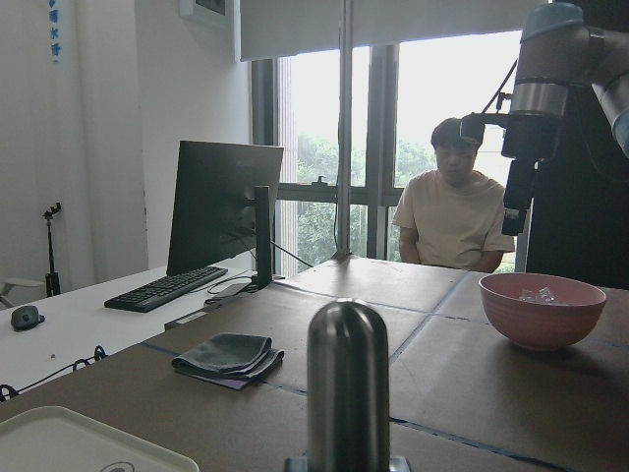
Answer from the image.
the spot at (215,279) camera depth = 155 centimeters
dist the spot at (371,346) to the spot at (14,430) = 59 centimeters
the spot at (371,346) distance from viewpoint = 12 centimeters
